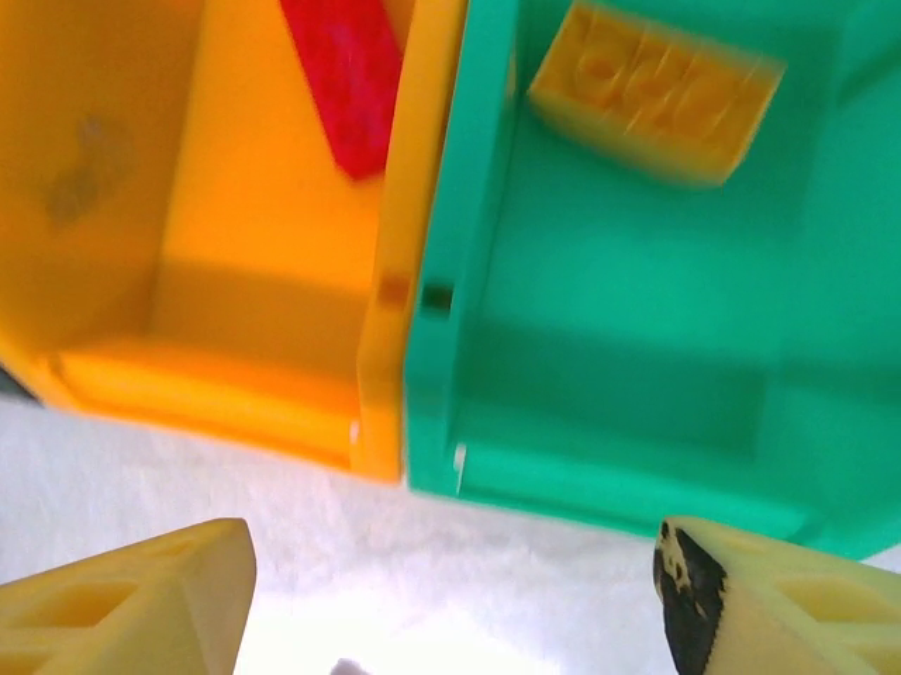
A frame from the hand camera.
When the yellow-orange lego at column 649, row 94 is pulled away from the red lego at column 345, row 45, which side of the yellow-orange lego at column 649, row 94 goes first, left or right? Right
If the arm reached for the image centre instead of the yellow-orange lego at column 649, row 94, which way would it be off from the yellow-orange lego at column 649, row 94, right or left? Left
